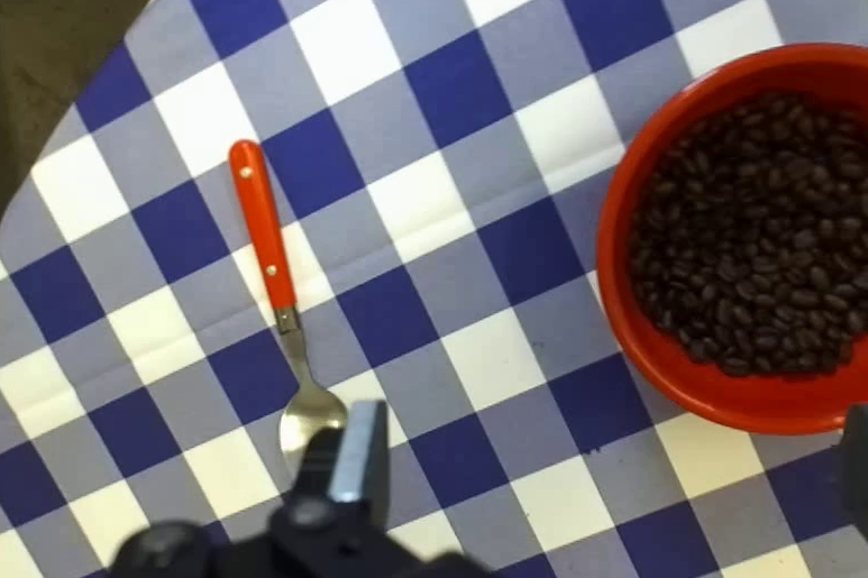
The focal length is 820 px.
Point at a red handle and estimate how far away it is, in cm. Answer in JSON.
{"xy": [247, 161], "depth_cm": 41.4}
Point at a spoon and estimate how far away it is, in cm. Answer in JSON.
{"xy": [312, 413], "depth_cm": 44.7}
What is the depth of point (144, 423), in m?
0.46
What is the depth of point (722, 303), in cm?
38.7
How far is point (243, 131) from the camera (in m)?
0.42
